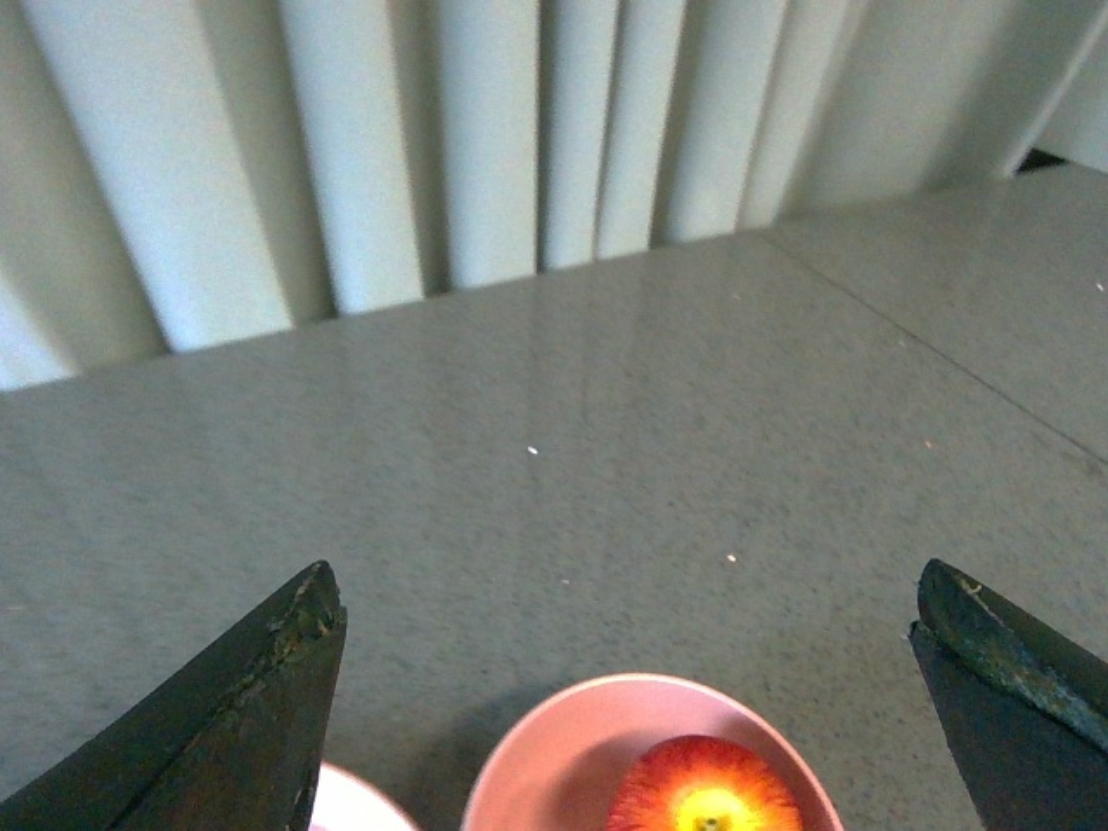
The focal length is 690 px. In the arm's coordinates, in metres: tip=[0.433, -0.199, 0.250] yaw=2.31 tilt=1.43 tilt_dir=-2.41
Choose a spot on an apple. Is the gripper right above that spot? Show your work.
Apple: at (705, 792)
Where the gripper would land: below the image
Offset right in the image ~ 0.055 m
Offset up in the image ~ 0.041 m
Image right, in the arm's axes = (cos(yaw), sin(yaw)) = (cos(2.31), sin(2.31)) = (-0.674, 0.739)
Image up, in the arm's axes = (-sin(yaw), cos(yaw)) = (-0.739, -0.674)
Move = offset right * image right + offset up * image up = 0.055 * (-0.674, 0.739) + 0.041 * (-0.739, -0.674) = (-0.067, 0.013) m
New position = tip + move = (0.433, -0.199) + (-0.067, 0.013) = (0.366, -0.186) m
Length of the move = sqrt((-0.067)**2 + 0.013**2) = 0.068 m
Lined up (within 0.02 m)? 0.068 >= 0.02, so no
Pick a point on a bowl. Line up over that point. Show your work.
Bowl: at (554, 764)
Where the gripper would land: below the image
Offset right in the image ~ 0.006 m
Offset up in the image ~ 0.063 m
Image right, in the arm's axes = (cos(yaw), sin(yaw)) = (cos(2.31), sin(2.31)) = (-0.674, 0.739)
Image up, in the arm's axes = (-sin(yaw), cos(yaw)) = (-0.739, -0.674)
Move = offset right * image right + offset up * image up = 0.006 * (-0.674, 0.739) + 0.063 * (-0.739, -0.674) = (-0.051, -0.038) m
New position = tip + move = (0.433, -0.199) + (-0.051, -0.038) = (0.382, -0.237) m
Length of the move = sqrt((-0.051)**2 + (-0.038)**2) = 0.064 m
Lined up already (within 0.02 m)? 0.064 >= 0.02, so no
